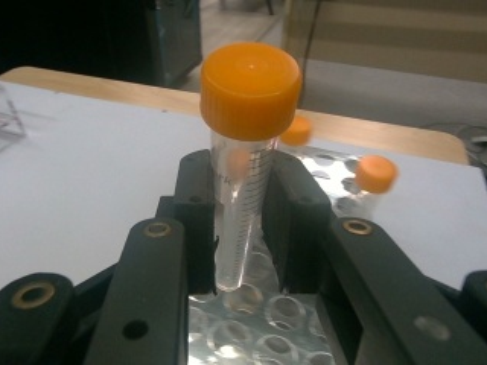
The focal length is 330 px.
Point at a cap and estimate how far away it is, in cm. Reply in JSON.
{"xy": [251, 104], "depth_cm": 6.4}
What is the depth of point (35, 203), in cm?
34.8
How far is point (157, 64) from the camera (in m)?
1.623
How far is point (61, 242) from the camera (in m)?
0.308
